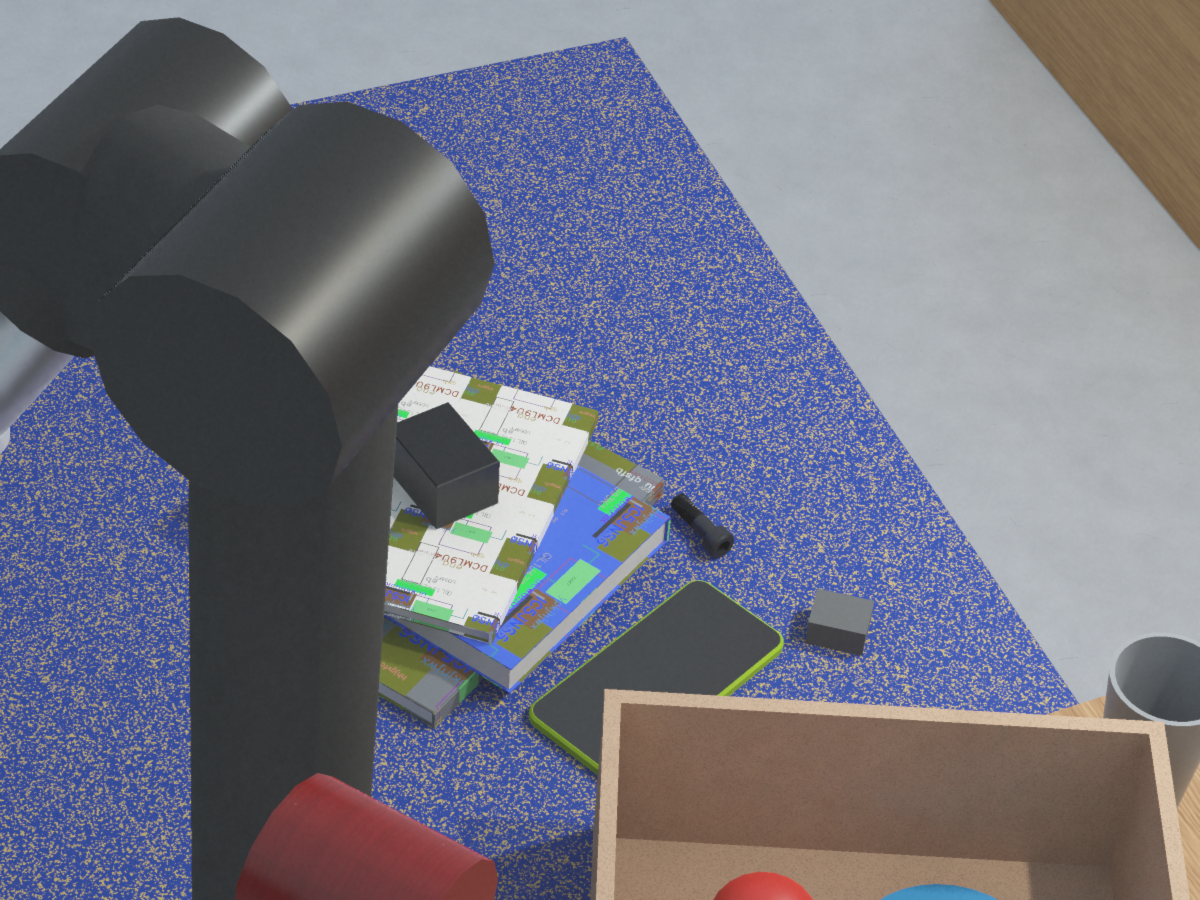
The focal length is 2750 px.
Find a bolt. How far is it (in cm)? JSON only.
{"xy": [704, 527], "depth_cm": 170.5}
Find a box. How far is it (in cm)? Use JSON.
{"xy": [445, 466], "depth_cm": 163.6}
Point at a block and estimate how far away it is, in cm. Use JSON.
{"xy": [839, 622], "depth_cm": 164.8}
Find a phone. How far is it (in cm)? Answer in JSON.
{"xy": [659, 658], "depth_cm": 163.4}
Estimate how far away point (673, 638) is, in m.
1.646
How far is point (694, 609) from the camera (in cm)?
166.4
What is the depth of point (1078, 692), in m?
2.822
